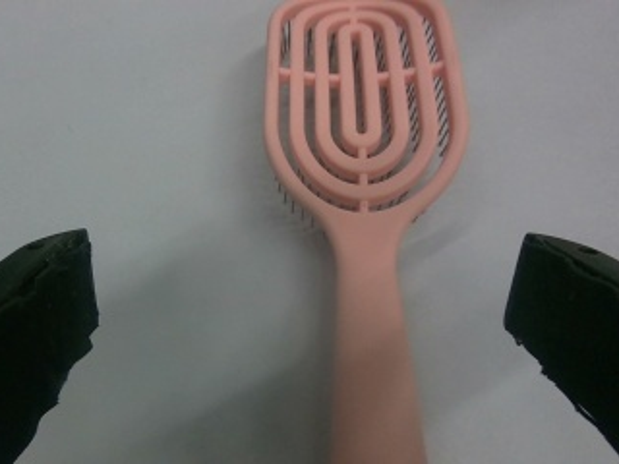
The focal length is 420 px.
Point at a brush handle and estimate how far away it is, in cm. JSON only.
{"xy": [376, 410], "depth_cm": 12.0}
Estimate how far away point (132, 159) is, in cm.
19.7
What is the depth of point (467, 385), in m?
0.145
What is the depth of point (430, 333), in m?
0.153
